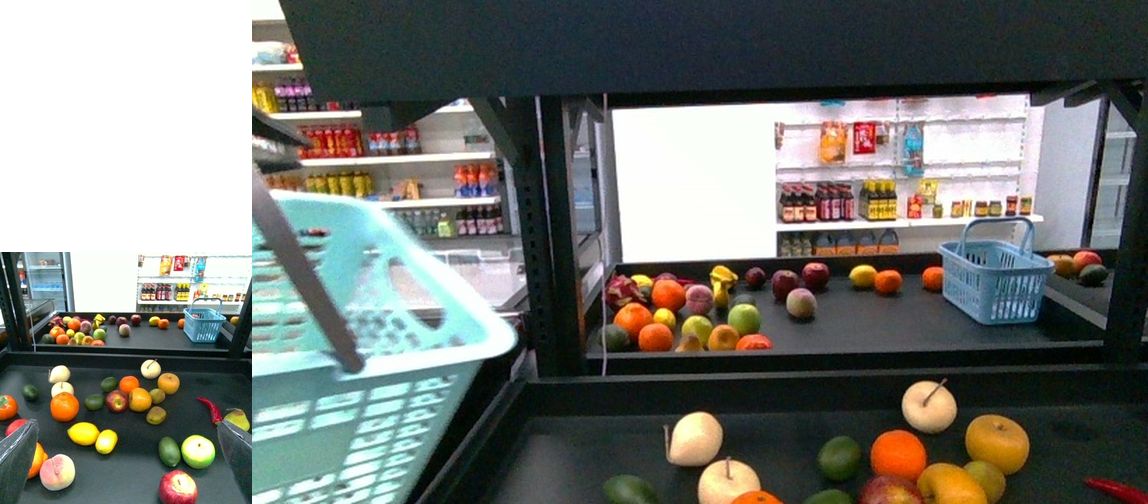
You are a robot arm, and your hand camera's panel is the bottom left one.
(1) More than 10 in between the camera and the smaller long yellow fruit at (106, 441)? Yes or no?
Solution: yes
(2) Estimate how far from the lens the spot at pixel (21, 421) is. Reply in plain English.
Solution: That's 23.2 in.
(3) Estimate the camera's range to the spot at pixel (8, 366). Reply in plain English.
Solution: About 40.9 in.
(4) Relative to the camera, is the orange at (64, 406) farther off than the peach at (57, 471)? Yes or no?
Solution: yes
(5) Estimate the real-world distance between the orange at (64, 406) and the peach at (57, 471). Reply in plain English.
Solution: 9.3 in or so.
(6) Say whether the spot at pixel (99, 386) sits closer to the lens than the shelf at (135, 464) does. Yes or no?
Solution: no
(7) What's the distance from my viewpoint to the spot at pixel (87, 406)? Reply in plain English.
Solution: 29.7 in, roughly.
